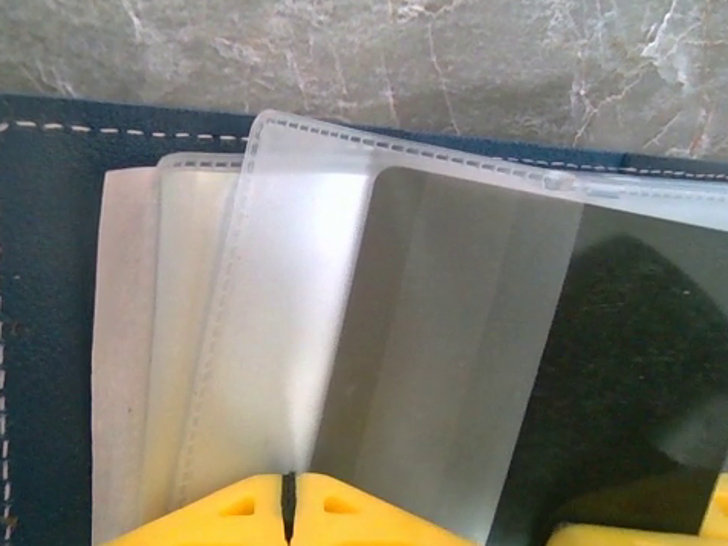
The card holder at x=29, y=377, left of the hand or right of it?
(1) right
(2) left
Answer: 2
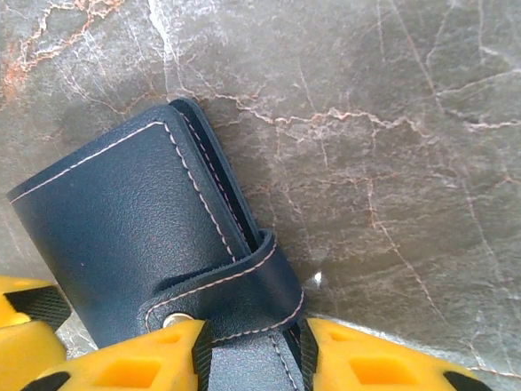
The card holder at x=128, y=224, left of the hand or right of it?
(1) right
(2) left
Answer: 2
